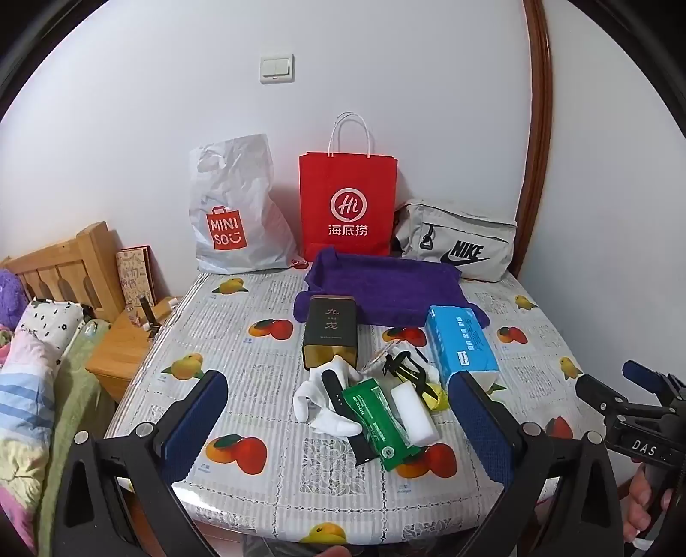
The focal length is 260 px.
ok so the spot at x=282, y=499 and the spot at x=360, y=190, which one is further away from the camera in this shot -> The spot at x=360, y=190.
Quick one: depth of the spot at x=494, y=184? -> About 681mm.
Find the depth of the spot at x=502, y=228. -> About 610mm.
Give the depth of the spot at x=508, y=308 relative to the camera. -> About 556mm.
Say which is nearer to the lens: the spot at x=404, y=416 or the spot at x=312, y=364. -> The spot at x=404, y=416.
